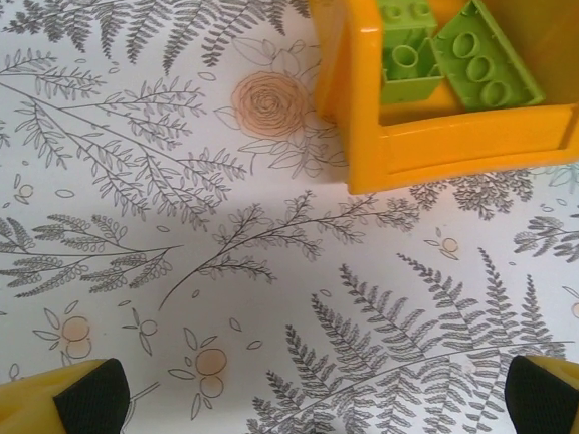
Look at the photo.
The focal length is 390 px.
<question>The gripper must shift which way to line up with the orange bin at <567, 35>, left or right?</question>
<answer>right</answer>
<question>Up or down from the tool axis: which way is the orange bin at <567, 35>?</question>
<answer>up</answer>
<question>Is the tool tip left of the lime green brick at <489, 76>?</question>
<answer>yes</answer>
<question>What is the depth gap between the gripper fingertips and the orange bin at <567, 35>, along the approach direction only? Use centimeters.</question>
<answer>roughly 12.9 cm</answer>
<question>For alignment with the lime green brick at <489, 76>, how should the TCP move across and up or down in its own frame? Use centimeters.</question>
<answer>9.0 cm right / 5.7 cm up</answer>
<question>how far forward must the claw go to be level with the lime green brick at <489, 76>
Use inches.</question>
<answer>roughly 5.7 in</answer>
